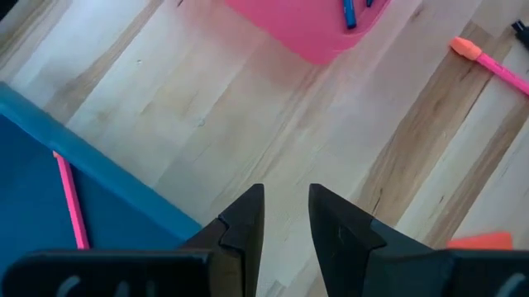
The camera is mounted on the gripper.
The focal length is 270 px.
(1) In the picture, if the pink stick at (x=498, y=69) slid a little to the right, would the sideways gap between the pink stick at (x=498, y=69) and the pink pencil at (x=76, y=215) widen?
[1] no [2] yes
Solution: [2] yes
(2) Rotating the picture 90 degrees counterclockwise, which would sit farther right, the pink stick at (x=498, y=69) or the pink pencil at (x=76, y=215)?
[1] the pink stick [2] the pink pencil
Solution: [2] the pink pencil
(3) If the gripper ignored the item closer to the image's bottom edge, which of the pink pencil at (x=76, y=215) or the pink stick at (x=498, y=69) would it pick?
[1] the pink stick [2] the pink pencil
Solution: [1] the pink stick
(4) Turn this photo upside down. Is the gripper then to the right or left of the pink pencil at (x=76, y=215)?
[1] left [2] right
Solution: [1] left
